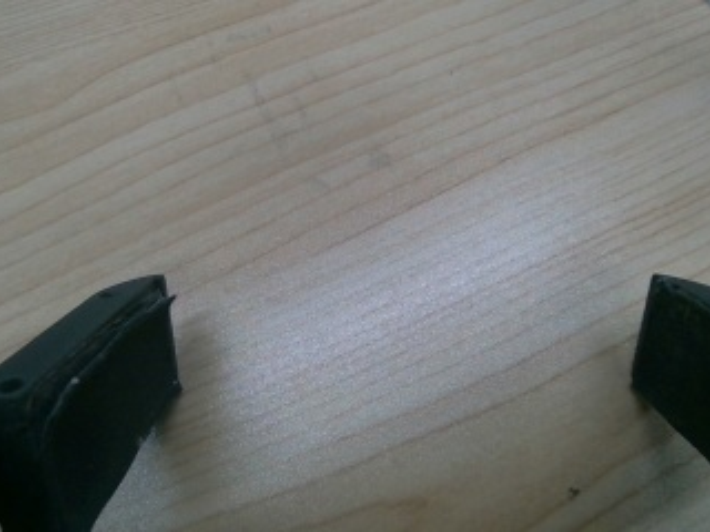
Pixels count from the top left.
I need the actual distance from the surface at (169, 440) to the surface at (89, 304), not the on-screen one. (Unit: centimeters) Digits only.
3.8
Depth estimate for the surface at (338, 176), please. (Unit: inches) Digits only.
4.7
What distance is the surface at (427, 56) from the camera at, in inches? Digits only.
5.3
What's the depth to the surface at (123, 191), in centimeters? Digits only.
11.9
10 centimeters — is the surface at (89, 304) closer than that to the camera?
yes
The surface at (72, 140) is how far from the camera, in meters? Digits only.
0.124
